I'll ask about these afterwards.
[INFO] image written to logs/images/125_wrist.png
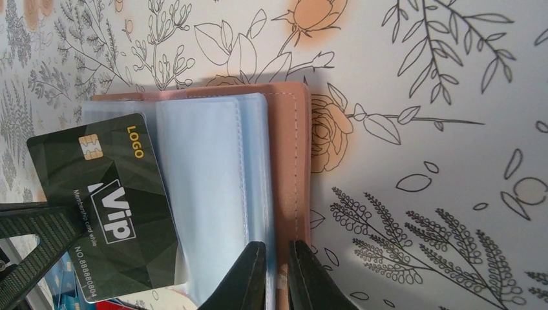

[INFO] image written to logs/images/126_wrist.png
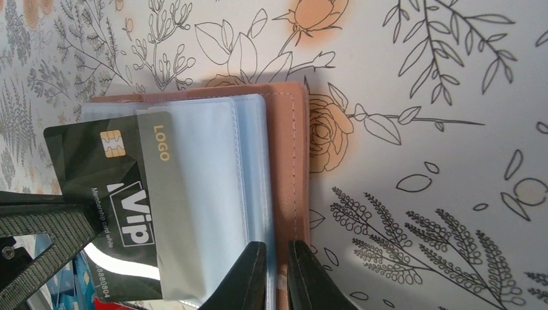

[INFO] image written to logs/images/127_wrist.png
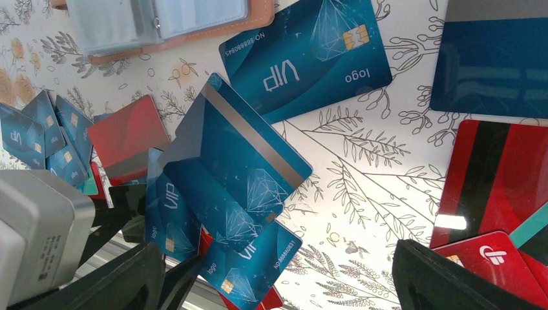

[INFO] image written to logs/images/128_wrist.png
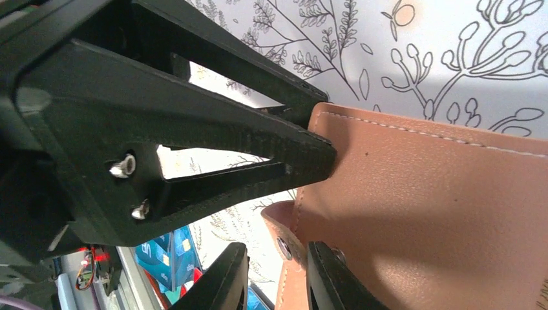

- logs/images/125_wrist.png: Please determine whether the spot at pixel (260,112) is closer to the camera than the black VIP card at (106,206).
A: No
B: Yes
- B
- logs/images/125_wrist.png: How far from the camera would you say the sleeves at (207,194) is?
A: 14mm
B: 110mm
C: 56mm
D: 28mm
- B
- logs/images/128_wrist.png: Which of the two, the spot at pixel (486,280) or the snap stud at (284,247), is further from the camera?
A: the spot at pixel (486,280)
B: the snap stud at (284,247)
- B
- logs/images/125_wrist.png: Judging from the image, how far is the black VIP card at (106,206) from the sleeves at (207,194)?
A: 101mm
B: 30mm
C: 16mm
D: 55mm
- D
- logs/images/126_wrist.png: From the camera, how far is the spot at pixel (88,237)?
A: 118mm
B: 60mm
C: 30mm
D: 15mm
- A
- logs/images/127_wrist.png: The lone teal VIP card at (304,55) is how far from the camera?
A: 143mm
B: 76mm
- A
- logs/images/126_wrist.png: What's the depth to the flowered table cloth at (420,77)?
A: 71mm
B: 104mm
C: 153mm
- A
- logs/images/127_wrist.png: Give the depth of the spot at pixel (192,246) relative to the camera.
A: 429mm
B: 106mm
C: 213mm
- C
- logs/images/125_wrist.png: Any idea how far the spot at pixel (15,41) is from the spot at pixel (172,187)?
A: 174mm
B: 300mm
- B
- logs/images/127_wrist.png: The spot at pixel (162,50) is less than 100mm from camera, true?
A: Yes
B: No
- B
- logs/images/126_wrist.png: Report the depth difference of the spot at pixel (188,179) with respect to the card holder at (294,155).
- 20mm.
